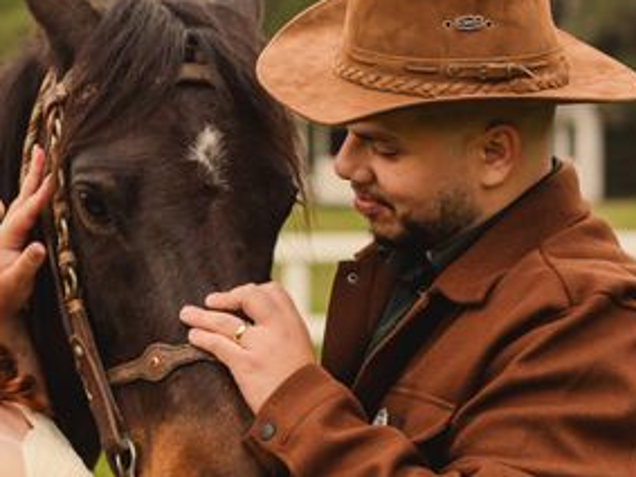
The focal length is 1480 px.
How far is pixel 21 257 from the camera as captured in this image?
7.96ft

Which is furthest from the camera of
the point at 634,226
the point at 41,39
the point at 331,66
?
the point at 634,226

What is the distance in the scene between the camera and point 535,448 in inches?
71.2

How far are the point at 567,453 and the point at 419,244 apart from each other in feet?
1.39

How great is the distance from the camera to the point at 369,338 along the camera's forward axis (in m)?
2.24

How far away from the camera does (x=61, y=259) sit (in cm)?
240

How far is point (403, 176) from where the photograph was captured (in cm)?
203

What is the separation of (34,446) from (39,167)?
0.57 metres

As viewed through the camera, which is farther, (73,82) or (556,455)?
(73,82)

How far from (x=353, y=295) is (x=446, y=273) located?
0.26 m

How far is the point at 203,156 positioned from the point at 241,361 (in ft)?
1.37

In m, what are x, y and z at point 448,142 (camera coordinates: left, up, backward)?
(-0.17, 0.13, -2.02)

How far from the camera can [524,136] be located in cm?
204

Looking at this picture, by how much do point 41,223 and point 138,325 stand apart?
342 mm

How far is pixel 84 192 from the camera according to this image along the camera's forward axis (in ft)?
7.77

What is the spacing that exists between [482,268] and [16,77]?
1.15 meters

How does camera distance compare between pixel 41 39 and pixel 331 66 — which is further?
pixel 41 39

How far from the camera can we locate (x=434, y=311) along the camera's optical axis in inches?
81.2

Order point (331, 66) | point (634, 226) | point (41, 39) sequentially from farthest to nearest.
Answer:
point (634, 226) → point (41, 39) → point (331, 66)

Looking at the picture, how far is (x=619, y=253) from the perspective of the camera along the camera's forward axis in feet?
6.72

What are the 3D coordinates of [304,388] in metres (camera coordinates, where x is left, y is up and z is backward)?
(0.02, -0.19, -1.94)

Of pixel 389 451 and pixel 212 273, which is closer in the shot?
pixel 389 451

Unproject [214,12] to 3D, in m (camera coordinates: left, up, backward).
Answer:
(0.18, 0.40, -2.61)
